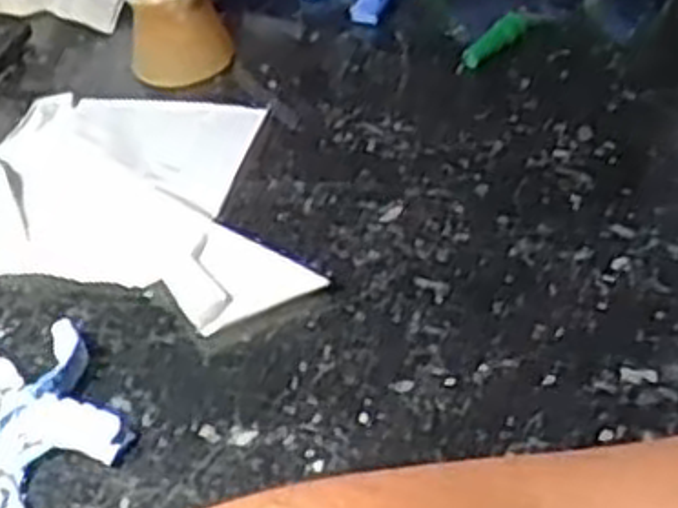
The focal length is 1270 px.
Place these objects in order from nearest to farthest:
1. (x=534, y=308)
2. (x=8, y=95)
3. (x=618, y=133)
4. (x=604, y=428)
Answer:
(x=604, y=428)
(x=534, y=308)
(x=618, y=133)
(x=8, y=95)

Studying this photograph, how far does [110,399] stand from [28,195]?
0.137 metres

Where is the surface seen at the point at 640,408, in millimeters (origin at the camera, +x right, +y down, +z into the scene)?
(101, 52, 432)

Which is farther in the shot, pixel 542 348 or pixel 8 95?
pixel 8 95

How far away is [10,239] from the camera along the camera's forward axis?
0.540 metres

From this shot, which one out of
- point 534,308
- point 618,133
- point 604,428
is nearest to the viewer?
point 604,428

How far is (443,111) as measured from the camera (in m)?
0.572

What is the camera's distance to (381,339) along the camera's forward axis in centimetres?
47.0

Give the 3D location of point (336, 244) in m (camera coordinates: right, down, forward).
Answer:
(-0.001, -0.004, 0.513)

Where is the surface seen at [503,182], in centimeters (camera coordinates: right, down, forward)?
(6.8, -3.0, 52.9)

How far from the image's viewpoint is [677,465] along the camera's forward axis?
0.308 m

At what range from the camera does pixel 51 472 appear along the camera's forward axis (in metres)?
0.442

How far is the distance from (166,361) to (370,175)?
127 millimetres

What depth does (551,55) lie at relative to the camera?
0.593m

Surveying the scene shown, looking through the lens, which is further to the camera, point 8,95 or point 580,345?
point 8,95

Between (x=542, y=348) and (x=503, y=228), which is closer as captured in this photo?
(x=542, y=348)

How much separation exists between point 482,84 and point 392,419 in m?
0.202

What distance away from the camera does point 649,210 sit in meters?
0.502

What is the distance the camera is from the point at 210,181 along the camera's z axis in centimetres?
55.6

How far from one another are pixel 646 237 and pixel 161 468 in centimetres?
20.4

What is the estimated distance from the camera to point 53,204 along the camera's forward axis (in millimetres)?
556

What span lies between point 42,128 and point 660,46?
0.290 metres

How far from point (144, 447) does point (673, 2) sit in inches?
13.31
